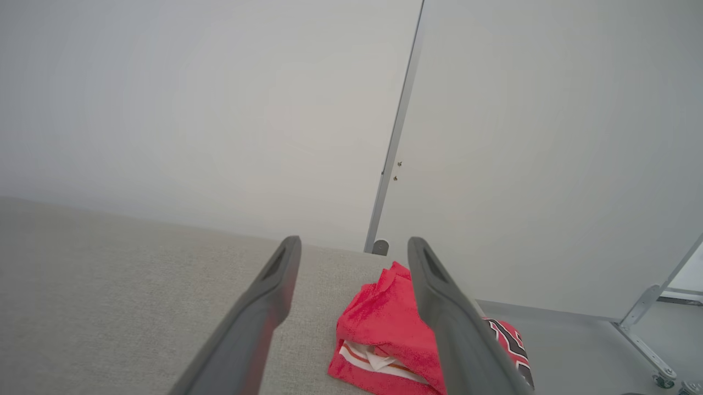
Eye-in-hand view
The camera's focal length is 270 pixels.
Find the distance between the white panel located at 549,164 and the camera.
Approx. 65.5 centimeters
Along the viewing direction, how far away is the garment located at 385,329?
Approx. 26.9 centimeters
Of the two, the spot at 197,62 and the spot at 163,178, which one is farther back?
The spot at 163,178
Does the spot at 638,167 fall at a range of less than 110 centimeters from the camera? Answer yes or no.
Yes
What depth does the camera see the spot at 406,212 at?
Approx. 70.0 centimeters
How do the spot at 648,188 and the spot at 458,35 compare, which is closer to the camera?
The spot at 458,35
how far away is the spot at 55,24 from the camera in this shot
Approx. 46.1 centimeters
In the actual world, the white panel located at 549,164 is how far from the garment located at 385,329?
Approx. 63.5 centimeters
